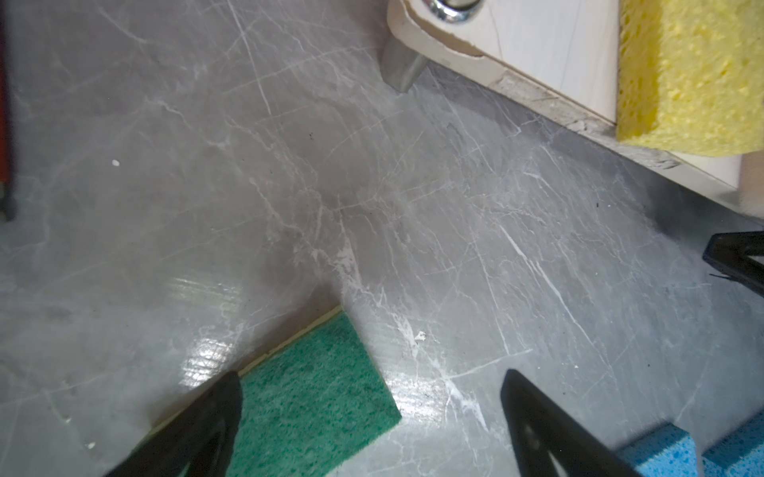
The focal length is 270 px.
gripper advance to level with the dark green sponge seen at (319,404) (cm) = 2.5
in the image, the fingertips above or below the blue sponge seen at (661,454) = above
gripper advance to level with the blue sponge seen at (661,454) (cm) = 5.4
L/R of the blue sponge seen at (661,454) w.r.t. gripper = right
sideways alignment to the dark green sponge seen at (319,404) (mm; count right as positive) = -28
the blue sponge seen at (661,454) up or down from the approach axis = down
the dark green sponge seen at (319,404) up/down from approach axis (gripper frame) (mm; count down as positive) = 50
